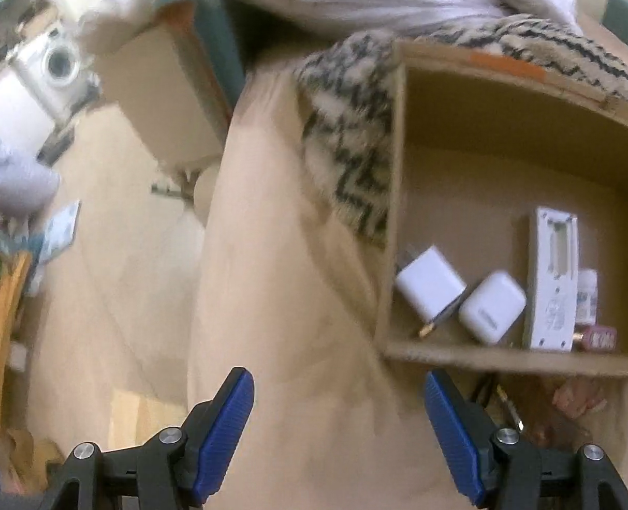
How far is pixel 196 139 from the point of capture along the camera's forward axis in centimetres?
77.8

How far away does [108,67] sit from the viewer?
55.1 cm

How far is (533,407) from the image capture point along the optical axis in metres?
0.185

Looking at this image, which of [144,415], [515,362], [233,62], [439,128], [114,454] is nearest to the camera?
[114,454]

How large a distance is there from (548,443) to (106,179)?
1594mm

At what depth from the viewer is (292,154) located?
350 millimetres

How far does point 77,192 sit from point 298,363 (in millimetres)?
1548

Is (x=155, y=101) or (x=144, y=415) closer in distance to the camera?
(x=144, y=415)

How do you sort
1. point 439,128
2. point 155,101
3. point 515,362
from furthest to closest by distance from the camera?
point 155,101
point 439,128
point 515,362

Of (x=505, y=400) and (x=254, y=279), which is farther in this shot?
(x=254, y=279)

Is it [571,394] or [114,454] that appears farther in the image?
[571,394]

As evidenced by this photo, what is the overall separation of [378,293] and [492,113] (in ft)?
0.562

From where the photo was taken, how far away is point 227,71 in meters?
0.417

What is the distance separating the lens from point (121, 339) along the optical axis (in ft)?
2.618

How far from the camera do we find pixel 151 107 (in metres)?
0.667

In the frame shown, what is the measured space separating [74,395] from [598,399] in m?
1.216

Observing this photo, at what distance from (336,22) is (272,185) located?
1.035ft

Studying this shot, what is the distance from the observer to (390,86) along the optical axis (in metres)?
0.294

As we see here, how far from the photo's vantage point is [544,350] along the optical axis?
197mm

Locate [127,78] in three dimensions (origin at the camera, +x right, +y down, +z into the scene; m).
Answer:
(-0.452, -0.434, 0.585)

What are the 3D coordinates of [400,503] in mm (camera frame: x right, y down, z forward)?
(60, 177, 172)

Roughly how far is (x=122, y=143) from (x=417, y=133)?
1.555m

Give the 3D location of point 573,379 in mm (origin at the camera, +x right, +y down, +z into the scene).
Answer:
(200, 91, 171)
